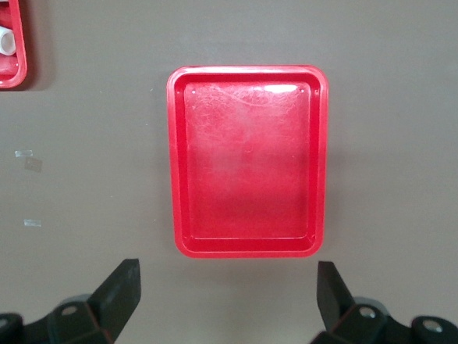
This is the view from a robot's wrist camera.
[request] Is the tray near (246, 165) inside 0.2 m of the manipulator's finger tips? (Y/N)
[reply] N
